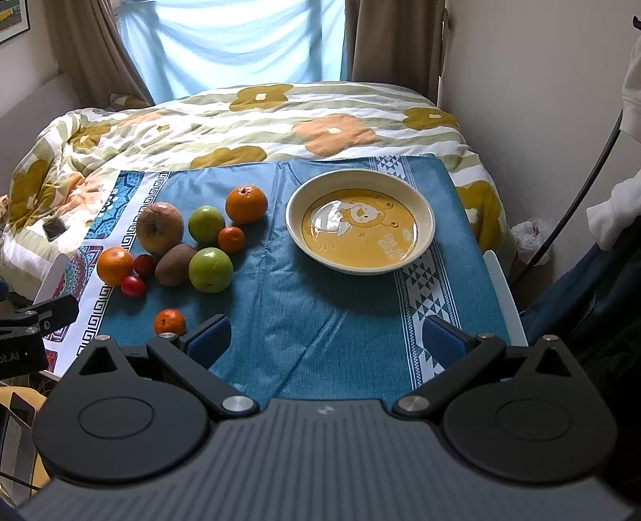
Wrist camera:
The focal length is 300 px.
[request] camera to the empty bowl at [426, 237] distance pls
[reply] 375 mm.
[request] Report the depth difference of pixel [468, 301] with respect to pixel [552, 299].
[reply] -50 mm.
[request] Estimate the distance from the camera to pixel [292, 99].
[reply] 1168 mm.
